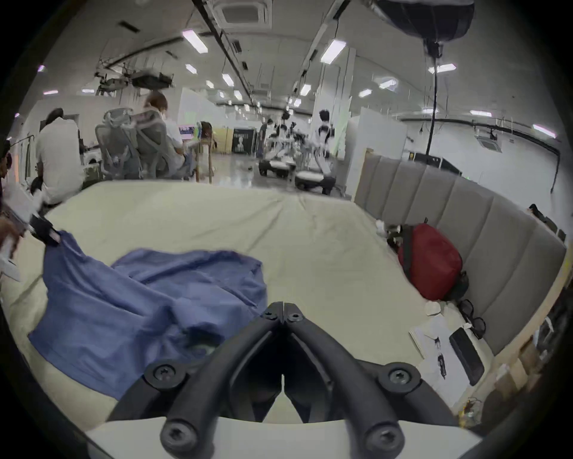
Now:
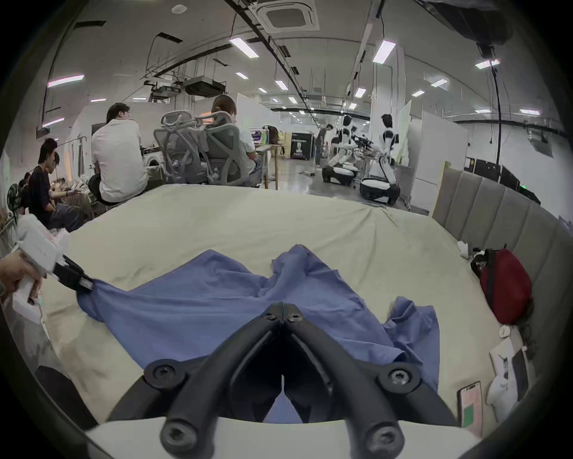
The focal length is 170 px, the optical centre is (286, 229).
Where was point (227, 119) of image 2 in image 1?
[156, 116]
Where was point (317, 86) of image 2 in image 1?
[264, 82]
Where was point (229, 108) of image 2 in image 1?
[160, 104]
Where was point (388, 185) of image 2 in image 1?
[322, 176]
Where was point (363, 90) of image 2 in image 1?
[309, 88]
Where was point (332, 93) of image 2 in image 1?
[279, 90]
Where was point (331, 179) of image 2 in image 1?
[268, 172]
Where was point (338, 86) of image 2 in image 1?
[285, 83]
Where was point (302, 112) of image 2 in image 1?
[247, 108]
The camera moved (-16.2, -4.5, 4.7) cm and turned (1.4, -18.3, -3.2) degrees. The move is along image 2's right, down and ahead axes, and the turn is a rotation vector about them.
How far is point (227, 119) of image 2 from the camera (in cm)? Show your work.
Same point in image 1: (156, 116)
Lens distortion: too large to triangulate
Depth by eye ≈ 101.7 cm
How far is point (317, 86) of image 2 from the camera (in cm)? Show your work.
Same point in image 1: (264, 82)
Lens distortion: too large to triangulate
Depth by eye ≈ 557.9 cm
